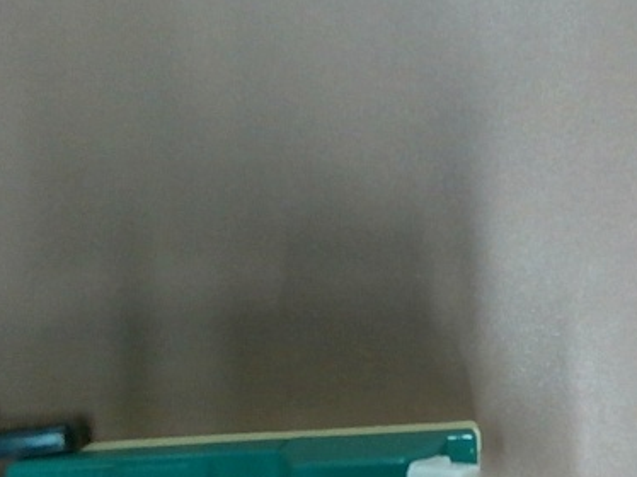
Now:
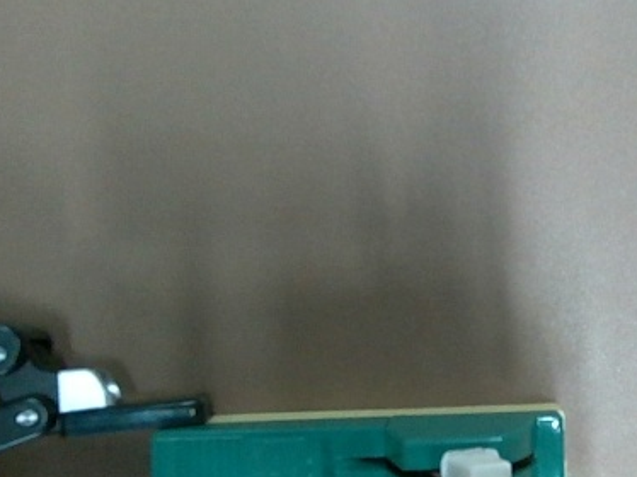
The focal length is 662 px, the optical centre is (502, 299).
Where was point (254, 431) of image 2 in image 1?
[128, 459]
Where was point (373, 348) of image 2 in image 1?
[273, 365]
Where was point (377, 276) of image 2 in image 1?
[277, 287]
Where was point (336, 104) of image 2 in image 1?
[233, 102]
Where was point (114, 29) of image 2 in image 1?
out of view
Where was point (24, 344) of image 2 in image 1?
out of view
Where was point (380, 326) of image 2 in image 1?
[281, 340]
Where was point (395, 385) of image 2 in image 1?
[298, 405]
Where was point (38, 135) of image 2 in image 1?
out of view
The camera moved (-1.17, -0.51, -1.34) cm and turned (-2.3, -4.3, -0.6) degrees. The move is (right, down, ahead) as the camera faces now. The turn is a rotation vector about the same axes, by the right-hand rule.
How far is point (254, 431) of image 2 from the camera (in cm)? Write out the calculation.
Match in image 1: (128, 459)
Lens distortion: small
Corrected for the turn = (128, 459) rotated by (2.3, 4.3, 0.6) degrees = (192, 422)
Shift in x = 192 − 254 = -62 px
Pixels from centre = 192 − 502 = -310 px
Depth = (focal length × move right − pixels from centre × move ahead) / shift = (662 × (-1.17) − (-310) × (-1.34)) / (-62) = (-774.54 − 415.4) / (-62) = -1189.94 / (-62) = 19.2 cm
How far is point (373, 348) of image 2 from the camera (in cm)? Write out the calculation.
Match in image 1: (273, 365)
Lens distortion: small
Corrected for the turn = (273, 365) rotated by (2.3, 4.3, 0.6) degrees = (327, 335)
Shift in x = 327 − 373 = -46 px
Pixels from centre = 327 − 502 = -175 px
Depth = (focal length × move right − pixels from centre × move ahead) / shift = (662 × (-1.17) − (-175) × (-1.34)) / (-46) = (-774.54 − 234.5) / (-46) = -1009.04 / (-46) = 21.9 cm
